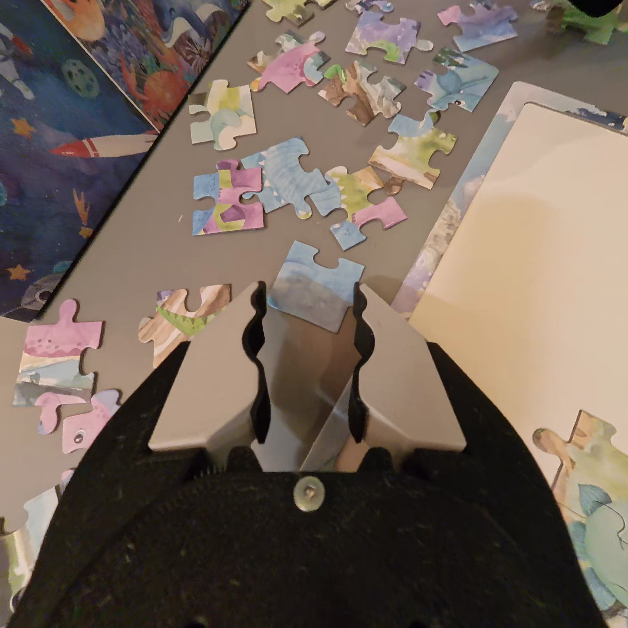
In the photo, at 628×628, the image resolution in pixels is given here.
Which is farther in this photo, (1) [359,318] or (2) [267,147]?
(2) [267,147]

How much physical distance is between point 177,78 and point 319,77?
0.334ft

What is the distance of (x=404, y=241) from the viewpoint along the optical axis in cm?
16.3

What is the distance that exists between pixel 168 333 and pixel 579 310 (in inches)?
9.24

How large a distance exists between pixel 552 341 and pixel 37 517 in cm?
28.6

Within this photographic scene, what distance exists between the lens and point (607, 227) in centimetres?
15.8

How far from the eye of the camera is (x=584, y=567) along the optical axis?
119 mm

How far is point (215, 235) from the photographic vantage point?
17.1 cm

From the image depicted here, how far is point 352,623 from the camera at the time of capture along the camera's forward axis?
3.7 centimetres

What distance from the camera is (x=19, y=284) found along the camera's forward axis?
5.83 inches

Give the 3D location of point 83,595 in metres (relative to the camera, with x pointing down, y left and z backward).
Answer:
(0.041, 0.034, -0.039)

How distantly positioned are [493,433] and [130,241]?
21.0cm

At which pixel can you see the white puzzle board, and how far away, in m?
[526,237], 0.159 m

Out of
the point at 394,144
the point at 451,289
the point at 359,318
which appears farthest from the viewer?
the point at 394,144

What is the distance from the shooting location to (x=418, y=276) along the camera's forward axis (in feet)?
0.516

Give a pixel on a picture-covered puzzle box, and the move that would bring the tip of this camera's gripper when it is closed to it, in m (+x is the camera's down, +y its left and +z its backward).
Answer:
(68, 136), offset (-0.086, 0.139, 0.004)

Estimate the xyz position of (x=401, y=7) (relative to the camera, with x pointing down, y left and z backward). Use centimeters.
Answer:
(-24.8, -7.0, -21.3)

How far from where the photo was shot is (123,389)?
15.0 centimetres

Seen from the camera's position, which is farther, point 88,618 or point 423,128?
point 423,128
